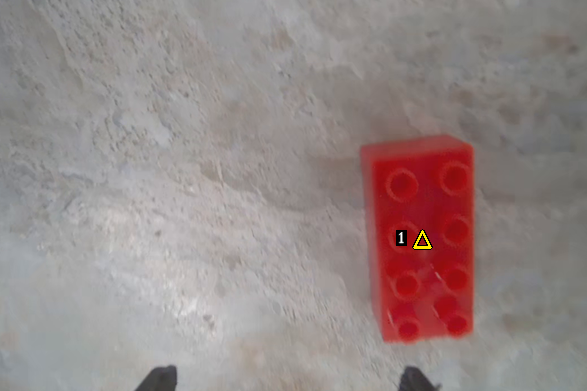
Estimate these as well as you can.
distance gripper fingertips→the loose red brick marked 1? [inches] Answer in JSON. {"result_in": 2.4}
